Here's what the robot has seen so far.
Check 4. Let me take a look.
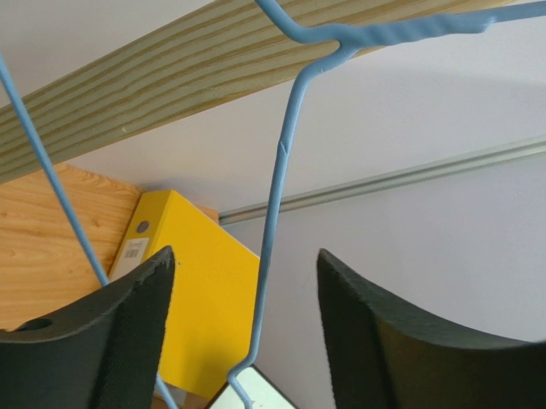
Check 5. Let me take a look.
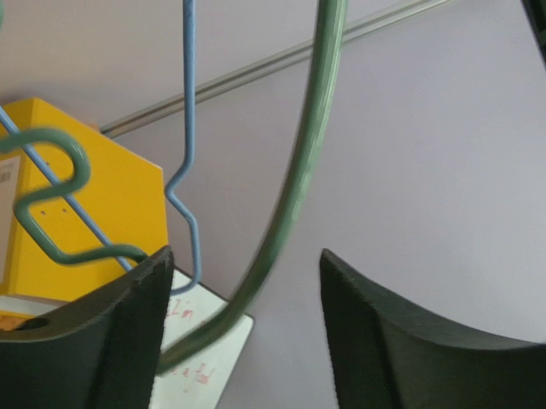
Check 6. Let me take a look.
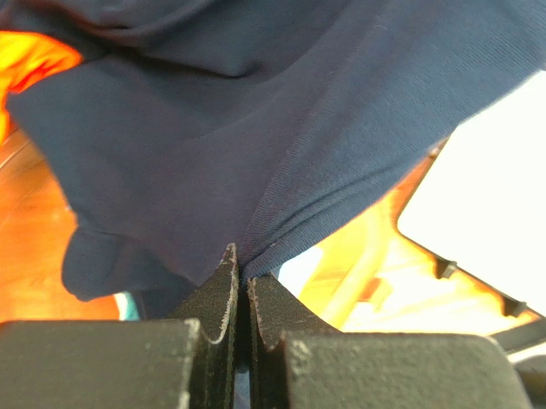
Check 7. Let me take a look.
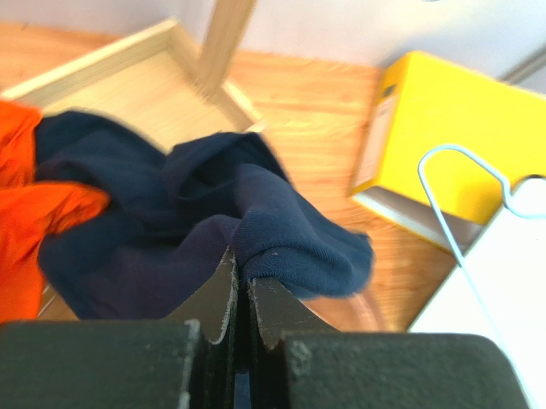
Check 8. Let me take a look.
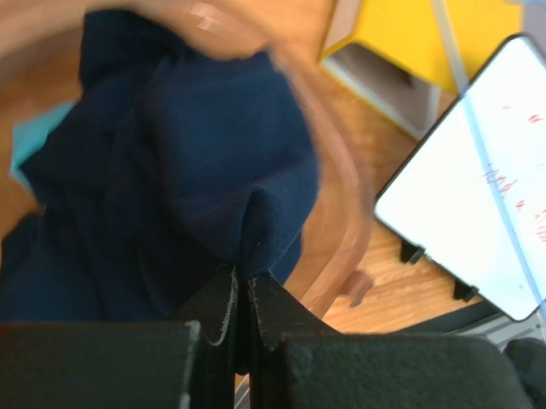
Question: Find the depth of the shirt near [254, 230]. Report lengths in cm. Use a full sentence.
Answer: The range from the camera to the shirt near [254, 230] is 12.5 cm.

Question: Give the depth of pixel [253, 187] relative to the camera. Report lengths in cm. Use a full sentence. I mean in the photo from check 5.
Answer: The depth of pixel [253, 187] is 86.0 cm.

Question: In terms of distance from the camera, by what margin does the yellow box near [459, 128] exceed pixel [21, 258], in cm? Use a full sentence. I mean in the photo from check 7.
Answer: The depth offset of the yellow box near [459, 128] relative to pixel [21, 258] is 27.8 cm.

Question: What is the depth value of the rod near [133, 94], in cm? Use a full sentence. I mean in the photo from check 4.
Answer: Looking through the camera, the rod near [133, 94] is about 20.6 cm away.

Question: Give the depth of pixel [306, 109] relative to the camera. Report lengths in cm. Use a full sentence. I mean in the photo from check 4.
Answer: The image puts pixel [306, 109] at a depth of 51.8 cm.

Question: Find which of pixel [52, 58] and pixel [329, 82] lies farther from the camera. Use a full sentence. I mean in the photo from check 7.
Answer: Of pixel [52, 58] and pixel [329, 82], the one farther from the camera is pixel [329, 82].

